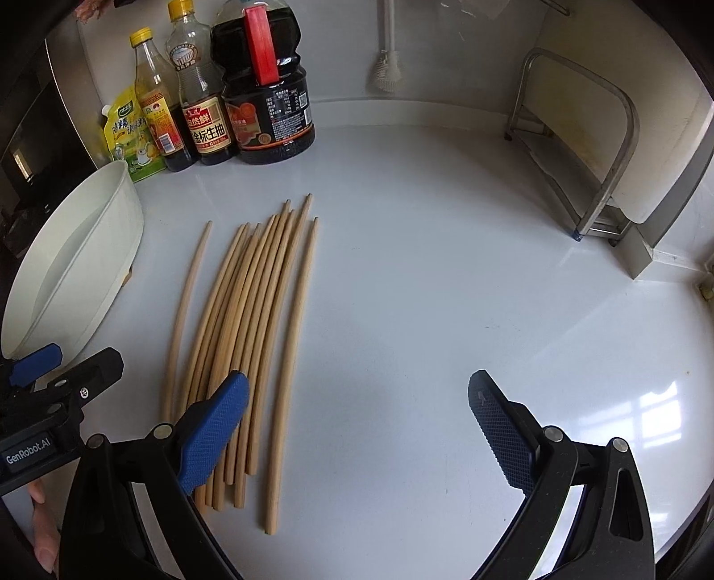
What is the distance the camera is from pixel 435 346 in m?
0.173

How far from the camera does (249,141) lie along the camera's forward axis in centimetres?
26.0

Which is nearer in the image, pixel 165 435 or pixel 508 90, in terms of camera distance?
pixel 165 435

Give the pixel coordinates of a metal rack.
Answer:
(593, 147)

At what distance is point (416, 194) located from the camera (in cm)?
24.8

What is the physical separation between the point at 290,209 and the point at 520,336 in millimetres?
225

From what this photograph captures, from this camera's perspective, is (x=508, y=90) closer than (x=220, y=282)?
No

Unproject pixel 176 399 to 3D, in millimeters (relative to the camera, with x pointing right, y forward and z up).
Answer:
(-132, 157, -69)

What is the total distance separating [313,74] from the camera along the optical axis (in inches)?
10.73

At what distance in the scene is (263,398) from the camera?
0.157 meters

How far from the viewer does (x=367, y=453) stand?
0.141 m

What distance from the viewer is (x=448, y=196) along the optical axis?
24.6 centimetres

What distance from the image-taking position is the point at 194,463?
0.200 ft

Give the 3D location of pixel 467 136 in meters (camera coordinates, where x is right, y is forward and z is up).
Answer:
(0.154, 0.317, 0.239)

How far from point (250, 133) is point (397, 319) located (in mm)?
260

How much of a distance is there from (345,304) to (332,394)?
0.063 metres

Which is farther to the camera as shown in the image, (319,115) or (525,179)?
(319,115)

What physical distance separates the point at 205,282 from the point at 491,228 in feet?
0.846
